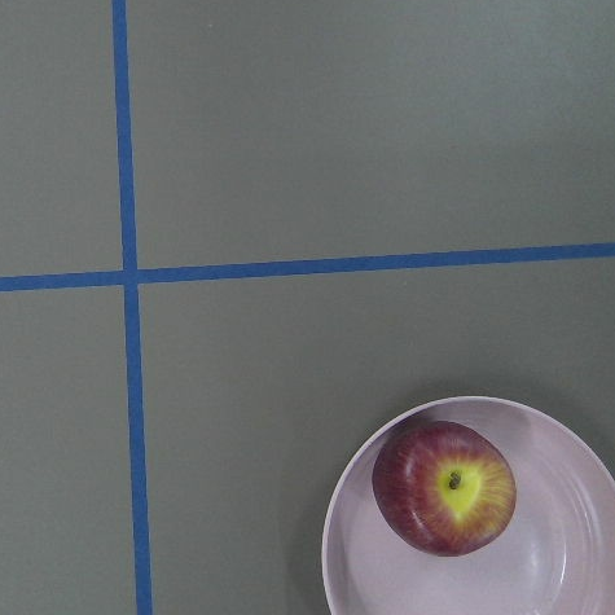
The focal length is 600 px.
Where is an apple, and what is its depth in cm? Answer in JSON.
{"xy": [443, 482], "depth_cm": 34.1}
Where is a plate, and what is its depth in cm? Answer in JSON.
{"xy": [561, 559], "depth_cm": 40.0}
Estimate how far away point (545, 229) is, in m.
0.435
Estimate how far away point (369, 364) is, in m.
0.421
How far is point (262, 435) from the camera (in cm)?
41.3
